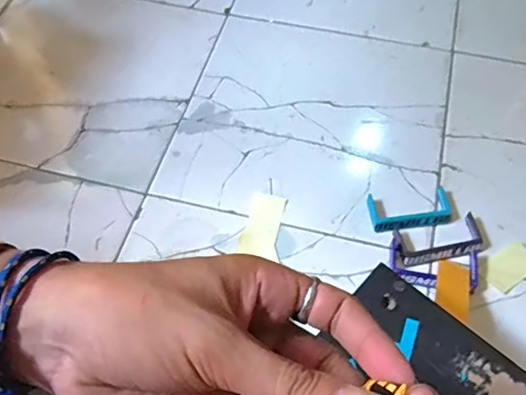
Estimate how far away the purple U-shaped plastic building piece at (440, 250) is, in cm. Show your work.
Endpoints: (398, 252), (479, 230)
Real span: about 11.0 cm
Apparent span = sqrt((479 - 398)^2 + (252 - 230)^2) = 84 px
Focal length: about 530 px
Depth = focal length * real span / apparent span = 530 * 11.0 / 84 = 69.4 cm
